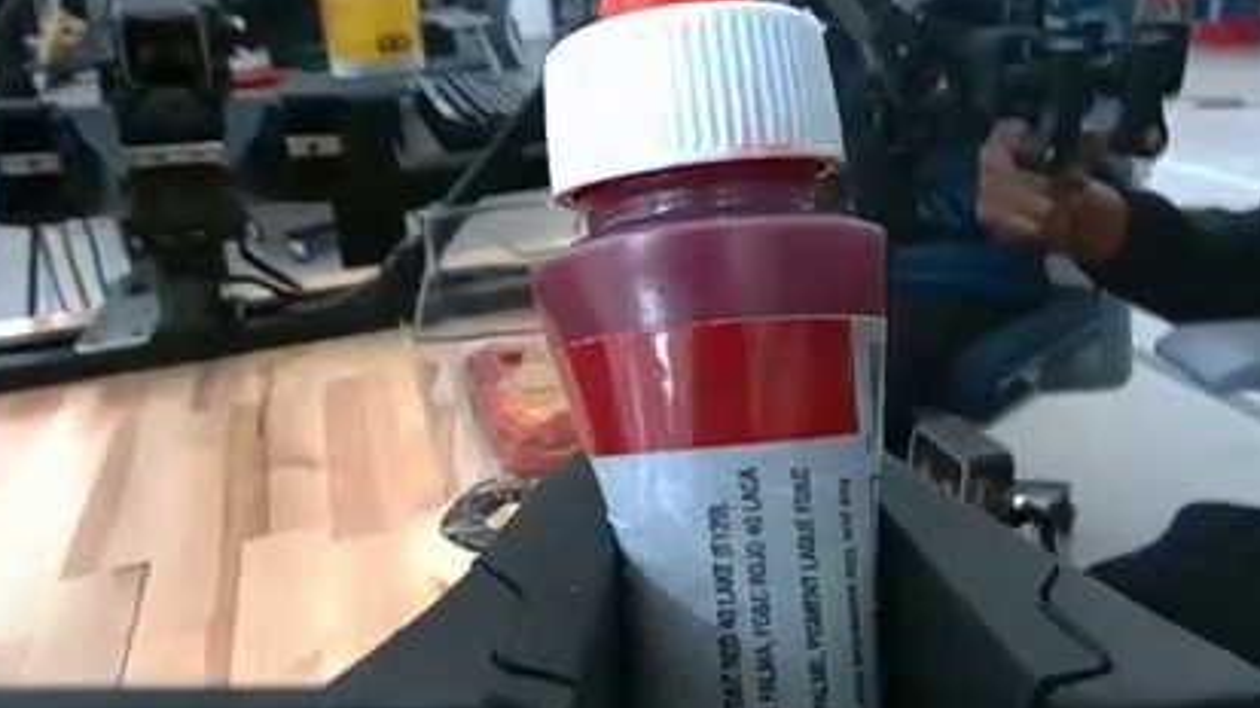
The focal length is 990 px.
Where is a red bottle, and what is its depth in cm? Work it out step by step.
Position in the image: (715, 300)
Edges: (544, 314), (883, 314)
Size in the image = 883 - 544 = 339 px
Real size ≈ 2.9 cm
Distance from the camera = focal length × real size / size in the image = 990 × 2.9 / 339 = 8.5 cm
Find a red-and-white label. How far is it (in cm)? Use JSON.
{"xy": [727, 407], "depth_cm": 7.7}
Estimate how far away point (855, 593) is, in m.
0.078
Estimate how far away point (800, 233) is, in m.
0.078
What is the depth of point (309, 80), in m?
1.124
